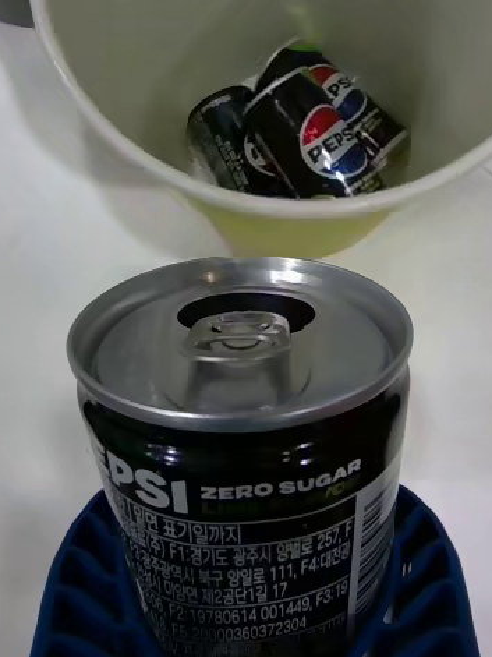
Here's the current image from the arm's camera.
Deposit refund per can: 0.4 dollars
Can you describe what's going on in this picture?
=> A black Pepsi Zero Sugar can with a silver top stands in the foreground, with dark blue gripper parts on either side of it. Behind it, a pale round container holds several more black Pepsi cans. The surface around them is whitish.
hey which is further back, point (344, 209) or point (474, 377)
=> point (474, 377)
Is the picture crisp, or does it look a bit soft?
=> A bit soft and grainy
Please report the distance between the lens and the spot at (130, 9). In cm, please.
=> 28
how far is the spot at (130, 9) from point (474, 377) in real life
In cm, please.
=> 33
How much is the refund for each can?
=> 0.4 dollars
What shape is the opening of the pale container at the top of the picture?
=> Round
